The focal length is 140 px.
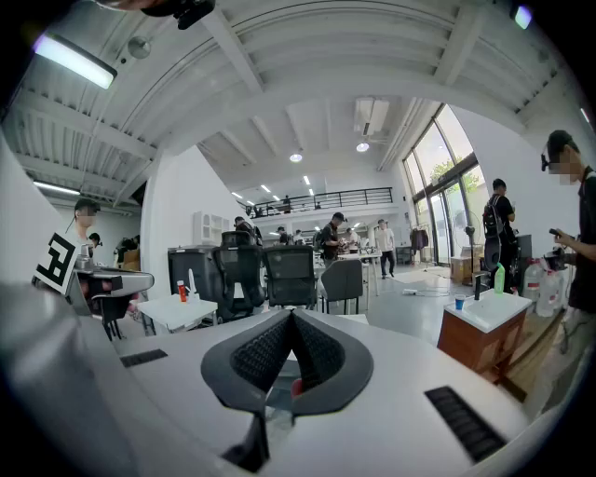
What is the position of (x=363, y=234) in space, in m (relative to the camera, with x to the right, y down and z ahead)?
(3.165, -0.265, 6.286)

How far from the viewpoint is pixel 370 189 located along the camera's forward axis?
18.366 feet

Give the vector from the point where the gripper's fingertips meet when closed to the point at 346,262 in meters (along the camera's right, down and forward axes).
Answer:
(0.470, 0.154, 1.143)

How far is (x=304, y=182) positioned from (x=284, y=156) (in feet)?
4.981

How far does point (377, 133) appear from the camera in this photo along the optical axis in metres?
4.223

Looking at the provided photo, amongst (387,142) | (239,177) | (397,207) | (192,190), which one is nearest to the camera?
(192,190)

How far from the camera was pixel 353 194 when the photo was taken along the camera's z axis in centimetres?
578.7

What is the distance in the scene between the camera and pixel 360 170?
5.743 metres

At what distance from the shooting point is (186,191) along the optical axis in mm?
2202

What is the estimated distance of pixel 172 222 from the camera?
1.883m

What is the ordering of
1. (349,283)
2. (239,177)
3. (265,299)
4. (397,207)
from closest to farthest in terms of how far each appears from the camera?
(349,283)
(265,299)
(397,207)
(239,177)

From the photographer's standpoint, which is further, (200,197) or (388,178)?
(388,178)

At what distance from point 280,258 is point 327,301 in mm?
647

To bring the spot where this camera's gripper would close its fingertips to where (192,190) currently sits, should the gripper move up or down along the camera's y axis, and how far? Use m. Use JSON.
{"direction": "up", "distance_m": 1.036}

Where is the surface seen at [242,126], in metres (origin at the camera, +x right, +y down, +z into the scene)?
(-1.959, -4.125, 4.109)

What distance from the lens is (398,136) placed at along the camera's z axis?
3512 millimetres

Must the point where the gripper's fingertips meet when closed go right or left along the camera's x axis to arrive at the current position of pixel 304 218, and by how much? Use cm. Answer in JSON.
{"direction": "right", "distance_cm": 32.5}

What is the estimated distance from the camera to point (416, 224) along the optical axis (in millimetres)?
4425

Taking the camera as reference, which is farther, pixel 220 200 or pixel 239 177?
pixel 239 177

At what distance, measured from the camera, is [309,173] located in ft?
19.563

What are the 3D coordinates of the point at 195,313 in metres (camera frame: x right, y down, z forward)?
(-0.775, 0.562, 0.867)

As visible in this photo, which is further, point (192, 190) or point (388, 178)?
point (388, 178)

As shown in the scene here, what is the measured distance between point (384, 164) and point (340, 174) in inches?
79.06

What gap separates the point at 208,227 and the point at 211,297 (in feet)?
5.734

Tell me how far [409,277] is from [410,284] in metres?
0.707

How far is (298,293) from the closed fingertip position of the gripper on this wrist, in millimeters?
1293

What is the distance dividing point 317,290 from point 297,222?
4.929 m
